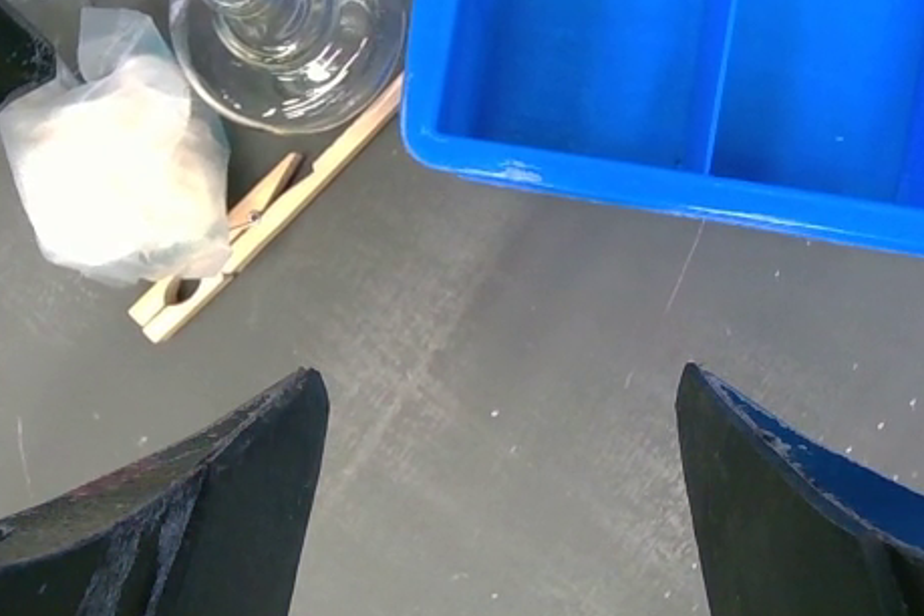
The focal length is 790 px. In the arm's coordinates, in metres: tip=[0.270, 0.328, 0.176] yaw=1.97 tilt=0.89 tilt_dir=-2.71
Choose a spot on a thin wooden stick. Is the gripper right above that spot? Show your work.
Thin wooden stick: pixel (270, 224)
Where the gripper would land: (523, 341)
Error right in the picture ≈ -0.095 m
Error up in the picture ≈ 0.044 m
Picture right, in the arm's axes = (cos(yaw), sin(yaw)) = (cos(1.97), sin(1.97)) = (-0.389, 0.921)
Picture up, in the arm's axes = (-sin(yaw), cos(yaw)) = (-0.921, -0.389)
Move = error right × picture right + error up × picture up = -0.095 × (-0.389, 0.921) + 0.044 × (-0.921, -0.389) = (-0.004, -0.105) m
Goal = tip + move = (0.270, 0.328) + (-0.004, -0.105) = (0.266, 0.223) m
Length of the move = √((-0.004)² + (-0.105)²) = 0.105 m
Lined up (within 0.02 m)? 0.105 ≥ 0.02, so no
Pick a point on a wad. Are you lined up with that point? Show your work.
Wad: pixel (119, 174)
Where the gripper would land: (523, 341)
Error right in the picture ≈ -0.139 m
Error up in the picture ≈ 0.060 m
Picture right, in the arm's axes = (cos(yaw), sin(yaw)) = (cos(1.97), sin(1.97)) = (-0.389, 0.921)
Picture up, in the arm's axes = (-sin(yaw), cos(yaw)) = (-0.921, -0.389)
Move = error right × picture right + error up × picture up = -0.139 × (-0.389, 0.921) + 0.060 × (-0.921, -0.389) = (-0.001, -0.151) m
Goal = tip + move = (0.270, 0.328) + (-0.001, -0.151) = (0.269, 0.177) m
Length of the move = √((-0.001)² + (-0.151)²) = 0.151 m
Lined up (within 0.02 m)? 0.151 ≥ 0.02, so no
